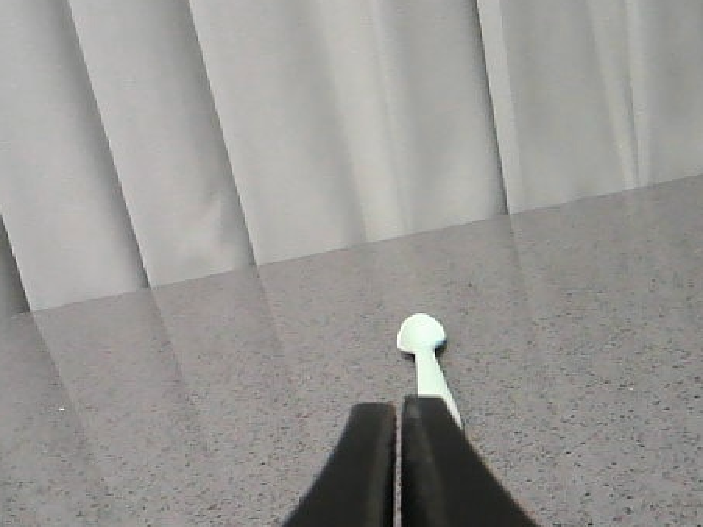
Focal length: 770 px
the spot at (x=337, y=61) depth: 78.2 cm.
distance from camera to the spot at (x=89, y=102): 80.5 cm.
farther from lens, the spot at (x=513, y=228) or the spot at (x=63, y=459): The spot at (x=513, y=228).
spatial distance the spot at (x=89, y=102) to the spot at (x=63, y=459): 43.2 cm.
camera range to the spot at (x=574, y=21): 75.1 cm.
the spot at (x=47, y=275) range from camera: 86.2 cm.
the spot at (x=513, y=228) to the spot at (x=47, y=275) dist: 50.3 cm.
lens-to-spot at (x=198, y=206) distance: 82.4 cm.
